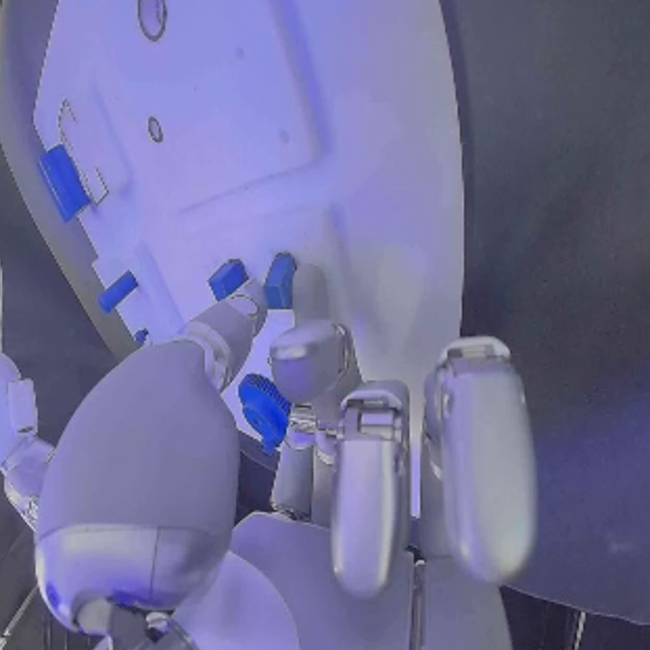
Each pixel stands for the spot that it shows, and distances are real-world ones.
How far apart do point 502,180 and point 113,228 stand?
29.3 centimetres

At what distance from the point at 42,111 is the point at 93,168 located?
0.161 m

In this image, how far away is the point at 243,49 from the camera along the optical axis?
0.287ft

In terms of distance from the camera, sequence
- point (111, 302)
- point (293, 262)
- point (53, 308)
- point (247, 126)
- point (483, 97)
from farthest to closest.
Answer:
point (53, 308)
point (111, 302)
point (293, 262)
point (247, 126)
point (483, 97)

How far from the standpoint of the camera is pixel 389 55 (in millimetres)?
77

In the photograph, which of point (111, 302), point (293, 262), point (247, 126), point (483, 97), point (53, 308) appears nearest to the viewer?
point (483, 97)

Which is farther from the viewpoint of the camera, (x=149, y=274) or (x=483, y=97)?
(x=149, y=274)

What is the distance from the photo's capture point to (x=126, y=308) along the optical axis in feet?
0.888

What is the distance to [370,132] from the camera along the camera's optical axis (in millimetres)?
93

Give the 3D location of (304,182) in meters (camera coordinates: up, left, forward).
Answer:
(0.047, 0.007, 0.113)

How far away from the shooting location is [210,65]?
95 mm

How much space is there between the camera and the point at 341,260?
4.90 inches

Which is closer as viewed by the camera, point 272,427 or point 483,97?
point 483,97

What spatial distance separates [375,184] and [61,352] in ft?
3.878

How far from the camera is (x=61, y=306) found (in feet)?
2.439

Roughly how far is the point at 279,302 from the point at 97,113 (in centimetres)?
16.7

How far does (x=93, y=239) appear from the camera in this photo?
0.854 ft

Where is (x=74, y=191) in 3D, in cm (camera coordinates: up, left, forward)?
(11.2, 23.3, 19.2)

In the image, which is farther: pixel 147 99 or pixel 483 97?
pixel 147 99

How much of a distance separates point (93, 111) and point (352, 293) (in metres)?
0.194

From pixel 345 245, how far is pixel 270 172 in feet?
0.131

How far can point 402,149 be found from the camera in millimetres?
91

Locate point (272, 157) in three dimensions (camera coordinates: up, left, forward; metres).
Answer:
(0.055, 0.019, 0.108)
